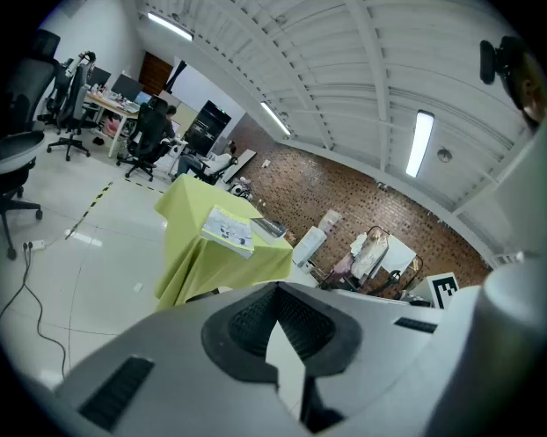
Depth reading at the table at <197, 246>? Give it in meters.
0.39
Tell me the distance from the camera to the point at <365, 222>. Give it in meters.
2.33
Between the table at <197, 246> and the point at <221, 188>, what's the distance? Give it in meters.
4.15
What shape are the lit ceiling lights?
Long, narrow rectangles
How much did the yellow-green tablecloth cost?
The photo doesn't show what the tablecloth cost, so I can't tell.
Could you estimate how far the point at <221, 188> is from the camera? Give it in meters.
4.12
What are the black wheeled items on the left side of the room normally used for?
Sitting on
